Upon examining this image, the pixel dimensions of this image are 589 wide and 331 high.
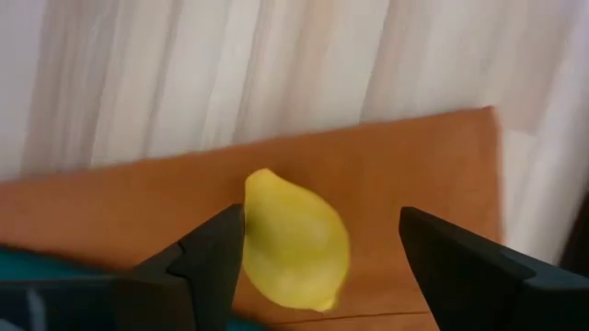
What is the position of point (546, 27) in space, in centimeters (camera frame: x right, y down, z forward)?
(12.9, -7.2, 15.0)

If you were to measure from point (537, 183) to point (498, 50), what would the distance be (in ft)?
0.24

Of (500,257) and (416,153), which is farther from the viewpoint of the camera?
(416,153)

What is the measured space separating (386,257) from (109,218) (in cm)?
12.8

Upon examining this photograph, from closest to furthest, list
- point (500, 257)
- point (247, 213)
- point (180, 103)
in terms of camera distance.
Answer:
point (500, 257) < point (247, 213) < point (180, 103)

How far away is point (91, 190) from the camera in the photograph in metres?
0.13

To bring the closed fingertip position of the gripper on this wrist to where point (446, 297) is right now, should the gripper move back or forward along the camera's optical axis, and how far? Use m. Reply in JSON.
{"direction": "back", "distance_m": 0.026}

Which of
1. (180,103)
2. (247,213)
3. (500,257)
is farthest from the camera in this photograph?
(180,103)

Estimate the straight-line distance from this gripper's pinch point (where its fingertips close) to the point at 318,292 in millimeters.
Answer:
30

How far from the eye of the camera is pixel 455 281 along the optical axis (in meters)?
0.08

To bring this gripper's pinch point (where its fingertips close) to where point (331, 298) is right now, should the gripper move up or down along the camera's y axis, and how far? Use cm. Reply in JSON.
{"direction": "down", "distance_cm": 3.4}

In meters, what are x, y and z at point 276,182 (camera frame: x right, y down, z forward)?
(-0.006, 0.006, 0.120)

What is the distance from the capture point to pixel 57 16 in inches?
5.04

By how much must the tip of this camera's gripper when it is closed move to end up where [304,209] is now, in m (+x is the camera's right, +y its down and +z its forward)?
(-0.006, -0.003, 0.008)

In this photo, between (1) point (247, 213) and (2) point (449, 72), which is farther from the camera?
(2) point (449, 72)

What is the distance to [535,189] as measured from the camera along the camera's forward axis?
16.1cm

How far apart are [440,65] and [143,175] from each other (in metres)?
0.15

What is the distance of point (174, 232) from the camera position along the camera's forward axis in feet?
0.44

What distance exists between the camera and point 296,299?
0.381 feet

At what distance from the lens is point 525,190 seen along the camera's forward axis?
16.1 centimetres

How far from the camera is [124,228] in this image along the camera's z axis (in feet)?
0.43

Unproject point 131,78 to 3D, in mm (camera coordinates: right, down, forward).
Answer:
(-73, -41, 134)

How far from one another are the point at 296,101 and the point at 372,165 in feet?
0.15

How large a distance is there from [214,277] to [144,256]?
7.8 centimetres

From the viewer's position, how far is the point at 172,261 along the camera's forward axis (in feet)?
0.21

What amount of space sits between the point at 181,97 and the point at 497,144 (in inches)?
5.93

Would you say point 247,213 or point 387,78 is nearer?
point 247,213
